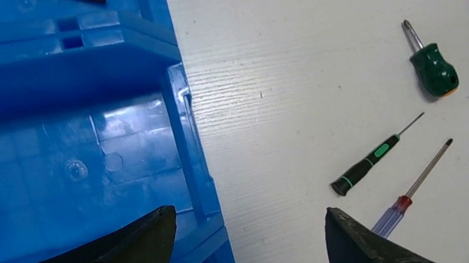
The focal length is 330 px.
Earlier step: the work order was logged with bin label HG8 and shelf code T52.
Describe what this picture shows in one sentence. A blue plastic bin sits on a white surface next to three screwdrivers, with dark gripper fingers visible at the bottom edge.
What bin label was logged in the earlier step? HG8
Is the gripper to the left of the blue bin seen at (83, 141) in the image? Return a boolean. False
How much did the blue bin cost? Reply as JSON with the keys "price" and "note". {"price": null, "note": "The price can't be told from the photo."}
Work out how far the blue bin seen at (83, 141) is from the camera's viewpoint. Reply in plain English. I'd say 29.7 centimeters.
